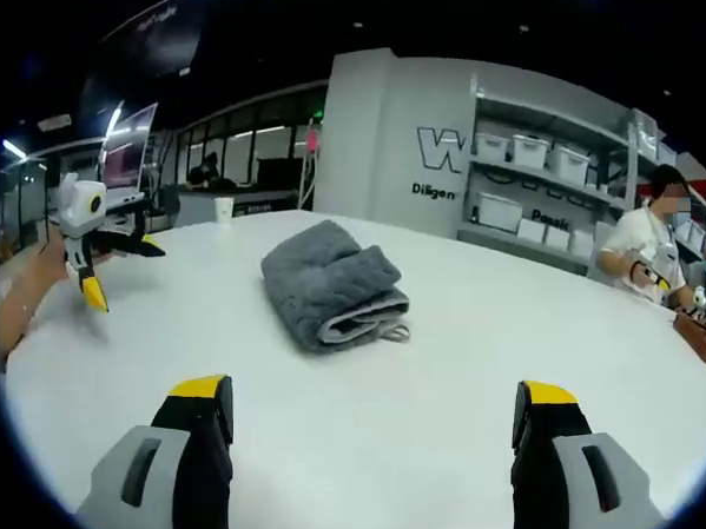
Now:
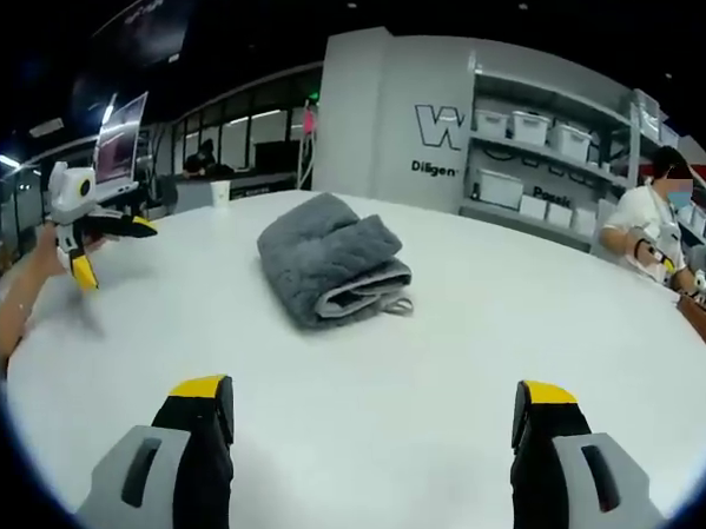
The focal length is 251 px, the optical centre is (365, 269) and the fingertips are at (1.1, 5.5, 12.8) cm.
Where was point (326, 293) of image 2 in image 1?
[328, 321]
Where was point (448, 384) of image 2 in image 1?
[441, 407]
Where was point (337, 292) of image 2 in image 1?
[339, 320]
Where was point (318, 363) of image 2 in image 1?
[319, 385]
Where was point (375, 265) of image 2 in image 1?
[374, 294]
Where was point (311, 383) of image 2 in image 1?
[313, 404]
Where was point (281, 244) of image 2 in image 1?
[284, 269]
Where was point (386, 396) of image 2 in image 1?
[382, 418]
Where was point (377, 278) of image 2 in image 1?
[377, 307]
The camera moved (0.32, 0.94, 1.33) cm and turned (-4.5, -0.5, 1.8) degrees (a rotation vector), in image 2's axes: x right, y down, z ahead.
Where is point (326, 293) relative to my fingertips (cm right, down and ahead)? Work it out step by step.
In image 1: (328, 321)
Lens distortion: small
With the camera's turn undone = (328, 321) rotated by (4.5, 0.5, -1.8) degrees = (332, 302)
Disparity in y = 302 − 293 = 9 px, too small to triangulate
Depth by eye ≈ 22.0 cm
Right of the camera = (x − centre x) × depth / focal length = (326 − 365) × 22.0 / 251 = -3.4 cm
Down from the camera = (y − centre y) × depth / focal length = (293 − 269) × 22.0 / 251 = 2.1 cm
From the fingertips = (right, down, depth) − fingertips = (-3.4, 2.1, 22.0) − (1.1, 5.5, 12.8) = (-4.5, -3.4, 9.2) cm
If I closed now, would that point be between the fingertips? no
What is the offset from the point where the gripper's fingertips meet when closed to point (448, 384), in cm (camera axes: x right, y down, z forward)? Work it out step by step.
In image 1: (441, 407)
Lens distortion: too large to triangulate
Depth by eye ≈ 17.5 cm
Right of the camera ≈ 6.5 cm
Down from the camera ≈ 9.1 cm
From the fingertips = (right, down, depth) − fingertips = (6.5, 9.1, 17.5) − (1.1, 5.5, 12.8) = (5.4, 3.6, 4.7) cm
If I closed now, would that point be between the fingertips? no
